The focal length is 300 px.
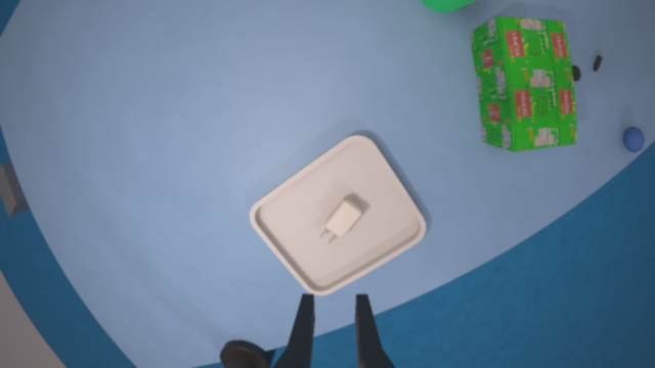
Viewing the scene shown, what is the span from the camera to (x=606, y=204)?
1.17 metres

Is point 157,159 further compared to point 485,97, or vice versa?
point 157,159

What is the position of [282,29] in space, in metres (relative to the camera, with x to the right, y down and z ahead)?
(-0.052, -0.180, 0.309)

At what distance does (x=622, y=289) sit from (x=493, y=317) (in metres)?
1.22

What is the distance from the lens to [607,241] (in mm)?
1220

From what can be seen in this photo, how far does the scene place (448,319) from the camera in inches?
55.49

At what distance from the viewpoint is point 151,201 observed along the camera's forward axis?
38.0 cm

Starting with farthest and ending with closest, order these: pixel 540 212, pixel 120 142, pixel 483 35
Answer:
pixel 120 142, pixel 540 212, pixel 483 35

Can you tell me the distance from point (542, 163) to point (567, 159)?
0.05 m

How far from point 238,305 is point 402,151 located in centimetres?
32.2

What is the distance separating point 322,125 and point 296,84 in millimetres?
57

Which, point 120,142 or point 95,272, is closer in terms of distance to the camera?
point 120,142

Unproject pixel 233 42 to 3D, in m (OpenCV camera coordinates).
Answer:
(-0.113, -0.171, 0.316)

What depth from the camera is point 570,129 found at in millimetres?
234

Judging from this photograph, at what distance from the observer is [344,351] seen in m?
1.51

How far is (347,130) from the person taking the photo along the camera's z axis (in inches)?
13.12

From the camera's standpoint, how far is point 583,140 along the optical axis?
11.99 inches
